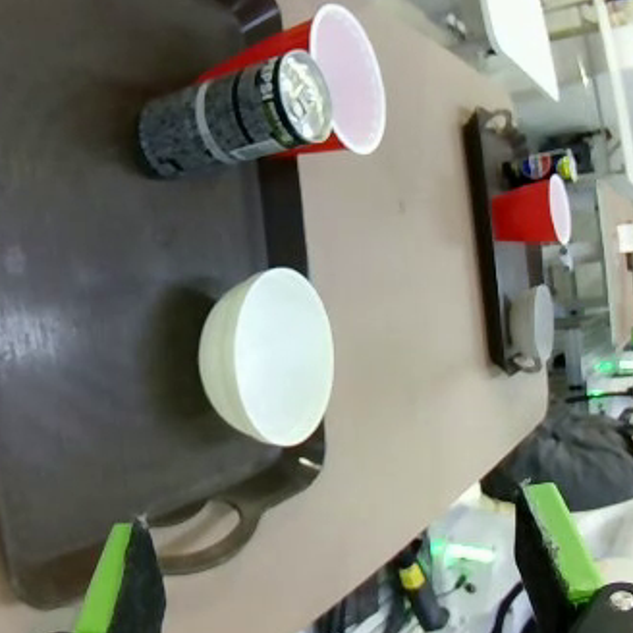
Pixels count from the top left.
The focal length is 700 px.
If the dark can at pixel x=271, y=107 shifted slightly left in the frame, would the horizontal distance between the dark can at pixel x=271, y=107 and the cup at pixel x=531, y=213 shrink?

no

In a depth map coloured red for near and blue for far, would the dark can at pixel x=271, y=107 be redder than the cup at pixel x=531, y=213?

yes

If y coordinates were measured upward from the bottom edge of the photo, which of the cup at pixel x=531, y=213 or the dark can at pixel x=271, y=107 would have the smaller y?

the cup

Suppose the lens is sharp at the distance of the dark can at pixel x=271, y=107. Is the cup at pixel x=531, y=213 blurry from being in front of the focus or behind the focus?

behind the focus

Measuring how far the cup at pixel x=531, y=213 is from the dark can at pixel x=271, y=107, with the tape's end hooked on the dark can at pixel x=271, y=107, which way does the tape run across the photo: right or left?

right

